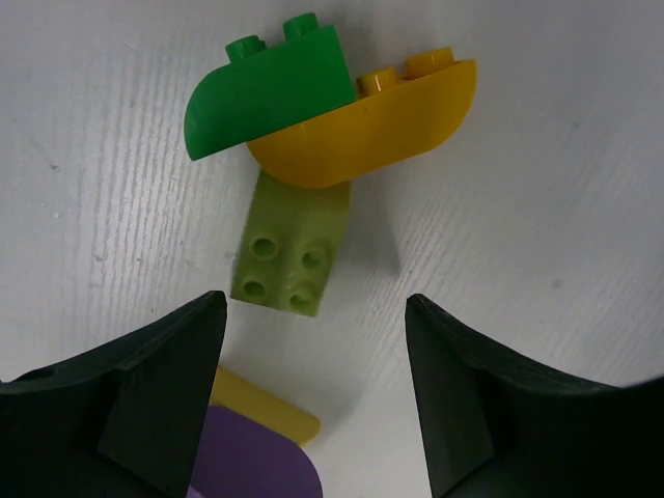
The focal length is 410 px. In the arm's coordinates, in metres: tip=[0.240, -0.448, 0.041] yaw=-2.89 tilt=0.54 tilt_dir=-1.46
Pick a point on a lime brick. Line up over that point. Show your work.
Lime brick: pixel (293, 244)
Where the gripper would land: (312, 301)
Offset right in the picture ≈ -0.007 m
Offset up in the picture ≈ 0.026 m
Picture right, in the arm's axes = (cos(yaw), sin(yaw)) = (cos(-2.89), sin(-2.89)) = (-0.969, -0.249)
Picture up, in the arm's axes = (-sin(yaw), cos(yaw)) = (0.249, -0.969)
Move = offset right × picture right + offset up × picture up = -0.007 × (-0.969, -0.249) + 0.026 × (0.249, -0.969) = (0.013, -0.023) m
Target = tip + move = (0.240, -0.448) + (0.013, -0.023) = (0.253, -0.471) m
Length of the move = √(0.013² + (-0.023)²) = 0.026 m
Lined up before the move (within 0.02 m)? 0.026 ≥ 0.02, so no
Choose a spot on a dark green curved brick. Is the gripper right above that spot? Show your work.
Dark green curved brick: pixel (272, 88)
Where the gripper would land: (312, 301)
Offset right in the picture ≈ -0.011 m
Offset up in the picture ≈ 0.072 m
Picture right, in the arm's axes = (cos(yaw), sin(yaw)) = (cos(-2.89), sin(-2.89)) = (-0.969, -0.249)
Picture up, in the arm's axes = (-sin(yaw), cos(yaw)) = (0.249, -0.969)
Move = offset right × picture right + offset up × picture up = -0.011 × (-0.969, -0.249) + 0.072 × (0.249, -0.969) = (0.029, -0.067) m
Target = tip + move = (0.240, -0.448) + (0.029, -0.067) = (0.269, -0.515) m
Length of the move = √(0.029² + (-0.067)²) = 0.073 m
Lined up (within 0.02 m)? 0.073 ≥ 0.02, so no
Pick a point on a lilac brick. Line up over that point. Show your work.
Lilac brick: pixel (249, 462)
Where the gripper would land: (312, 301)
Offset right in the picture ≈ -0.026 m
Offset up in the picture ≈ -0.055 m
Picture right, in the arm's axes = (cos(yaw), sin(yaw)) = (cos(-2.89), sin(-2.89)) = (-0.969, -0.249)
Picture up, in the arm's axes = (-sin(yaw), cos(yaw)) = (0.249, -0.969)
Move = offset right × picture right + offset up × picture up = -0.026 × (-0.969, -0.249) + (-0.055) × (0.249, -0.969) = (0.011, 0.060) m
Target = tip + move = (0.240, -0.448) + (0.011, 0.060) = (0.251, -0.388) m
Length of the move = √(0.011² + 0.060²) = 0.061 m
Lined up before the move (within 0.02 m)? 0.061 ≥ 0.02, so no
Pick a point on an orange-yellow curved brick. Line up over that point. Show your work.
Orange-yellow curved brick: pixel (384, 125)
Where the gripper would land: (312, 301)
Offset right in the picture ≈ 0.017 m
Offset up in the picture ≈ 0.063 m
Picture right, in the arm's axes = (cos(yaw), sin(yaw)) = (cos(-2.89), sin(-2.89)) = (-0.969, -0.249)
Picture up, in the arm's axes = (-sin(yaw), cos(yaw)) = (0.249, -0.969)
Move = offset right × picture right + offset up × picture up = 0.017 × (-0.969, -0.249) + 0.063 × (0.249, -0.969) = (-0.001, -0.065) m
Target = tip + move = (0.240, -0.448) + (-0.001, -0.065) = (0.239, -0.513) m
Length of the move = √((-0.001)² + (-0.065)²) = 0.065 m
Lined up before the move (within 0.02 m)? 0.065 ≥ 0.02, so no
